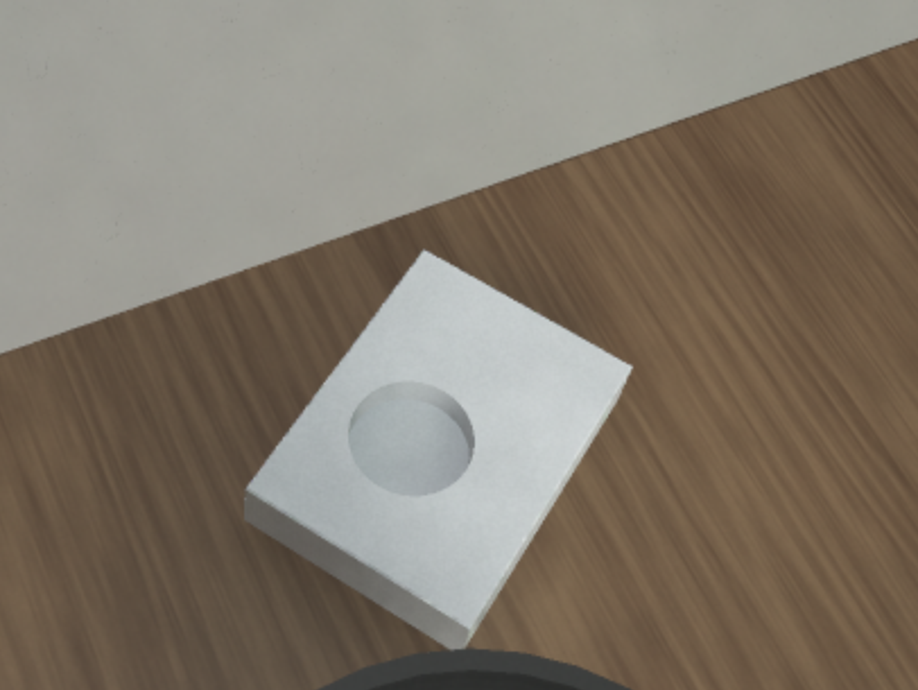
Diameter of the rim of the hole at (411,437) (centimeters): 3
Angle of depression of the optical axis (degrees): 59
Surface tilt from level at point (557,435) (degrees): 0
